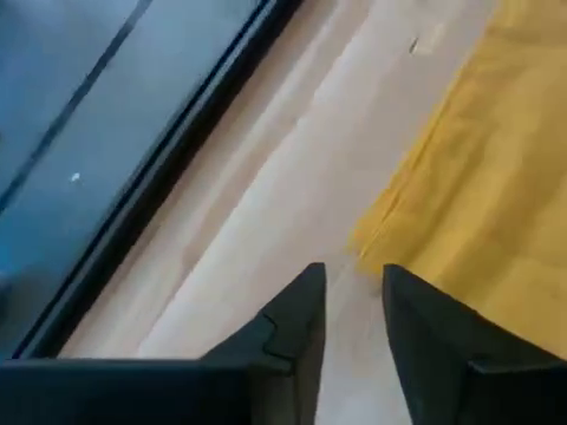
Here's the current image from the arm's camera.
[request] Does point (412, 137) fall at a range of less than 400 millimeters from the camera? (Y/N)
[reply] Y
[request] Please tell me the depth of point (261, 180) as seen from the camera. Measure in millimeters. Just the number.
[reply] 268
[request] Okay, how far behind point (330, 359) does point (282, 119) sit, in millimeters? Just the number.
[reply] 61
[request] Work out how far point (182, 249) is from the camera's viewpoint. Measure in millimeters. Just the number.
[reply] 274
